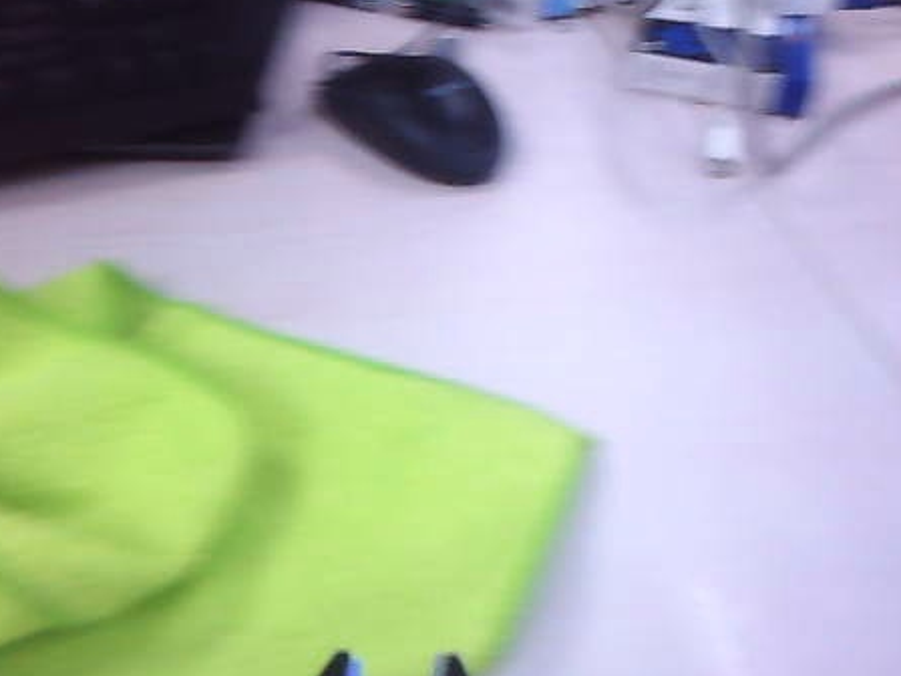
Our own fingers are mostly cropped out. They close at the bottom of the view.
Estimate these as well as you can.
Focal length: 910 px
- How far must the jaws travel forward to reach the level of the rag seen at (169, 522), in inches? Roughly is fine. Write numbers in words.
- Four inches
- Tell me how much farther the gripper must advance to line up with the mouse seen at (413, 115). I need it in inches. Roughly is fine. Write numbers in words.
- Thirteen inches
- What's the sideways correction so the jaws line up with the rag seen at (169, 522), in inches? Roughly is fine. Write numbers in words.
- Three inches to the left
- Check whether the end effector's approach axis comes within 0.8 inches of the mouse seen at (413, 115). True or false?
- False
